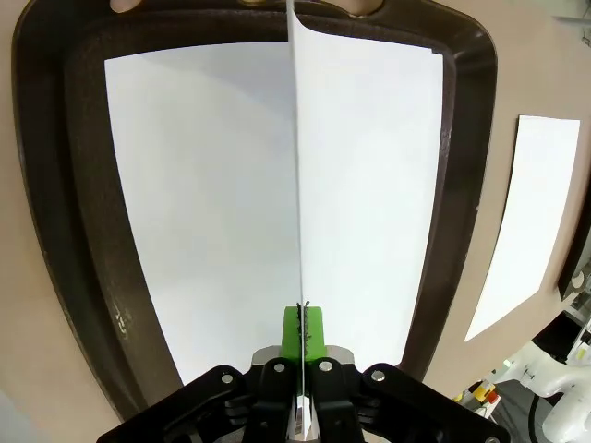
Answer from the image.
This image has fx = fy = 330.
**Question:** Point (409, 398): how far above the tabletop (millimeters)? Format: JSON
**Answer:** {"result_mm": 138}

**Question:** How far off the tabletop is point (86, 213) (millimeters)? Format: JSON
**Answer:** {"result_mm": 0}

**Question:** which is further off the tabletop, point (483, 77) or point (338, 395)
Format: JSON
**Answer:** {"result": "point (338, 395)"}

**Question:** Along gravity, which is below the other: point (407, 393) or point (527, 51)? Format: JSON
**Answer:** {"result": "point (527, 51)"}

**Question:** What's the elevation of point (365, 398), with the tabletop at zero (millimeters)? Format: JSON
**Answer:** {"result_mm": 128}

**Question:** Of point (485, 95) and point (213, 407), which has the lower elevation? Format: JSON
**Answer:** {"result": "point (485, 95)"}

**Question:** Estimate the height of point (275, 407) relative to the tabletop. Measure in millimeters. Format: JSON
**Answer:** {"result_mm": 125}

